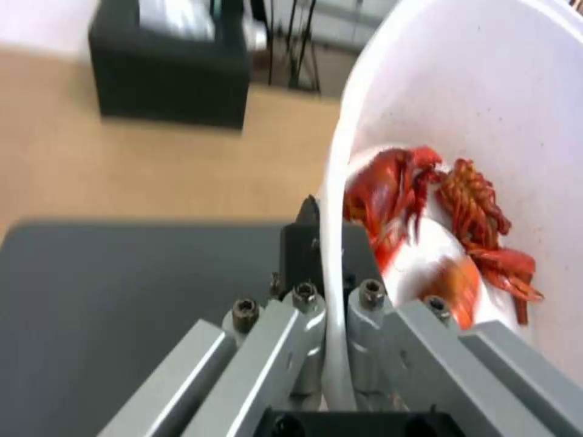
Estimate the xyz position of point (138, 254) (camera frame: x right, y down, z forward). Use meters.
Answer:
(-0.172, 0.030, 0.335)

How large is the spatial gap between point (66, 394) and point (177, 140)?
11.46 inches

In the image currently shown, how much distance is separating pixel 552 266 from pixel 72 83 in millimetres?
610

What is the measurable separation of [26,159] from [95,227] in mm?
123

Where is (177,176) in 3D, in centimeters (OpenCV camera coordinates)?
(-15.9, -4.5, 41.7)

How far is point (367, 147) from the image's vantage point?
211mm

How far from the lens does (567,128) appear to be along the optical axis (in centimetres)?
18.9

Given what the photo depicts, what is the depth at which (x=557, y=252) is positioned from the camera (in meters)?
0.203

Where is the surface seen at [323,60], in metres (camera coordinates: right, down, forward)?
(0.321, -1.146, 2.858)

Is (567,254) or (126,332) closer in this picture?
(567,254)

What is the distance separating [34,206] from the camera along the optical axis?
331 mm

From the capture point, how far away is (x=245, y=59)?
0.449m

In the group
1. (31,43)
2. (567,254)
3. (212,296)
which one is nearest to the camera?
(567,254)

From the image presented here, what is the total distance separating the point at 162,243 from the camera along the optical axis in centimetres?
35.2

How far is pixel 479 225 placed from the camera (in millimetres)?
214

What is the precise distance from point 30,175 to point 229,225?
239mm

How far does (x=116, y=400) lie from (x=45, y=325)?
0.087 m

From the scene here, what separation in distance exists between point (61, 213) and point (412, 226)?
37.0 cm

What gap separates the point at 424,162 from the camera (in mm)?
215

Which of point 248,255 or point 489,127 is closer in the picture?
point 489,127

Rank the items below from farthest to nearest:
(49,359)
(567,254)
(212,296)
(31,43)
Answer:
(31,43) > (212,296) > (49,359) > (567,254)

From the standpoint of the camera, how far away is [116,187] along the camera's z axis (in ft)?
1.235

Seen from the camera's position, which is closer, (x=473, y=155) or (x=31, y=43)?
(x=473, y=155)
